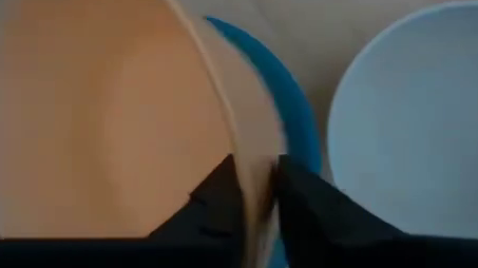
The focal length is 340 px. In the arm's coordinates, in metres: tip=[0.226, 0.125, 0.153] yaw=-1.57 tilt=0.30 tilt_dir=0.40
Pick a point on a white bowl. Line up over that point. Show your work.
White bowl: at (445, 135)
Spot straight below the gripper: (259, 169)
Offset right in the image ~ 0.138 m
Offset up in the image ~ -0.012 m, ignoring height (the point only appears above the landing spot because of the viewpoint)
Image right, in the arm's axes = (cos(yaw), sin(yaw)) = (cos(-1.57), sin(-1.57)) = (0.001, -1.000)
Image up, in the arm's axes = (-sin(yaw), cos(yaw)) = (1.000, 0.001)
Move = offset right * image right + offset up * image up = 0.138 * (0.001, -1.000) + (-0.012) * (1.000, 0.001) = (-0.012, -0.138) m
Goal = tip + move = (0.226, 0.125) + (-0.012, -0.138) = (0.214, -0.013) m
Length of the move = sqrt((-0.012)**2 + (-0.138)**2) = 0.139 m
Lined up to begin with (within 0.02 m)? 0.139 >= 0.02, so no
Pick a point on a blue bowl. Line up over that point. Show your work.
Blue bowl: at (292, 104)
Spot straight below the gripper: (259, 169)
Offset right in the image ~ 0.016 m
Offset up in the image ~ 0.015 m
Image right, in the arm's axes = (cos(yaw), sin(yaw)) = (cos(-1.57), sin(-1.57)) = (0.001, -1.000)
Image up, in the arm's axes = (-sin(yaw), cos(yaw)) = (1.000, 0.001)
Move = offset right * image right + offset up * image up = 0.016 * (0.001, -1.000) + 0.015 * (1.000, 0.001) = (0.015, -0.016) m
Goal = tip + move = (0.226, 0.125) + (0.015, -0.016) = (0.241, 0.109) m
Length of the move = sqrt(0.015**2 + (-0.016)**2) = 0.022 m
Lined up to begin with (within 0.02 m)? 0.022 >= 0.02, so no
